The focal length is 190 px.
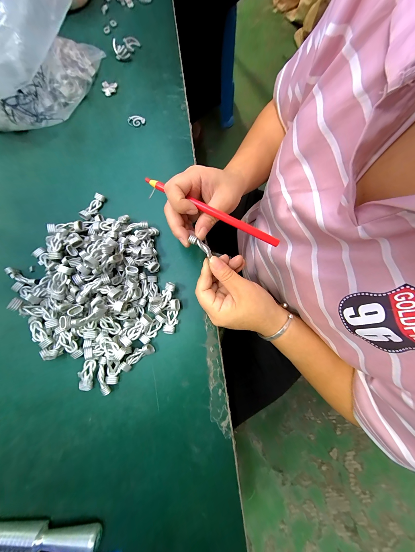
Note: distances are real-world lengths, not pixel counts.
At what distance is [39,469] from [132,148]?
0.456 meters

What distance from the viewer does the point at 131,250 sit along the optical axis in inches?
9.88

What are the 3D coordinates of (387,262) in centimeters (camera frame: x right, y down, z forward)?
(14.5, -1.1, 15.0)

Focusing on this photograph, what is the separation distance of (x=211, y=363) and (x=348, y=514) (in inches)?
57.32

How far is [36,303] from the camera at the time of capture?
239 millimetres

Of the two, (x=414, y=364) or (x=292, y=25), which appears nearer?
(x=414, y=364)

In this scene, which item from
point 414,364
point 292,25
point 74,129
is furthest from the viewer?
point 292,25

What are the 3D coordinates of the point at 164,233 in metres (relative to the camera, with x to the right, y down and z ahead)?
(-0.064, -0.064, 0.280)

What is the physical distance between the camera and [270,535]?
86.2cm

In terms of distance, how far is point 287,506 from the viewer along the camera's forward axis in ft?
2.915

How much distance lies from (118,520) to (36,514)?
3.61 inches

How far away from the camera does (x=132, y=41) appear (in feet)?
1.076

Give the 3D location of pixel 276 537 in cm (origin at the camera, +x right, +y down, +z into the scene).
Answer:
(32.1, 121.7, 86.4)

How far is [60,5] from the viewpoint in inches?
7.93

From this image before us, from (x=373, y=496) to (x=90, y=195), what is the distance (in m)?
1.723

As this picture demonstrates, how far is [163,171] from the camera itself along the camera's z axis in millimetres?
306

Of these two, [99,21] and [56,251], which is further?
[99,21]

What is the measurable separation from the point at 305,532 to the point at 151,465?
4.286ft

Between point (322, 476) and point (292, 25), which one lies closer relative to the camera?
point (322, 476)

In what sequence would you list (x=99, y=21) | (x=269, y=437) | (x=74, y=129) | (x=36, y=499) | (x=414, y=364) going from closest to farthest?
(x=414, y=364)
(x=36, y=499)
(x=74, y=129)
(x=99, y=21)
(x=269, y=437)

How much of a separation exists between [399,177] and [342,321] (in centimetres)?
12.5

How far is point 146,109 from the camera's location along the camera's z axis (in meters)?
0.314

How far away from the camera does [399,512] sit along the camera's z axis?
3.092 feet
